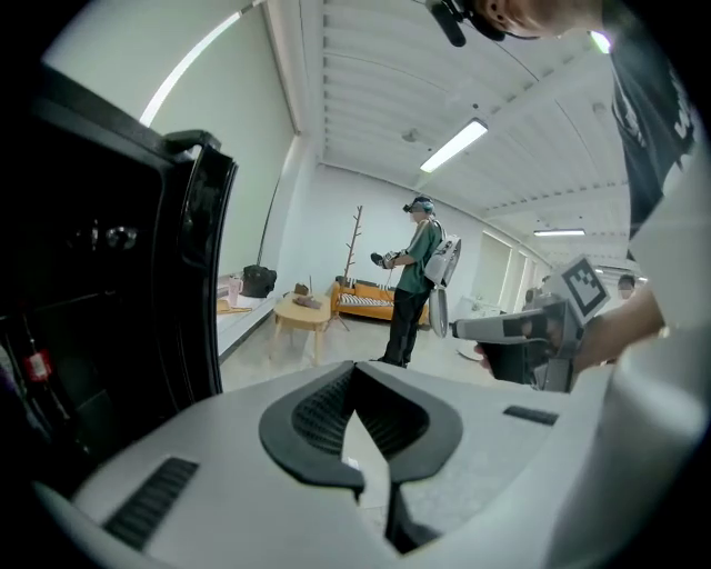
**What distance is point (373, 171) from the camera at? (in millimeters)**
2828 mm

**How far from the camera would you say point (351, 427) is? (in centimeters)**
84.9 cm

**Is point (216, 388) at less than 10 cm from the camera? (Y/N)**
N

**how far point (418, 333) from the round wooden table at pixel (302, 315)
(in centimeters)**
218.7 cm

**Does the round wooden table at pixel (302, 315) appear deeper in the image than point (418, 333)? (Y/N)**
N

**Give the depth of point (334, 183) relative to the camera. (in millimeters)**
2845 mm

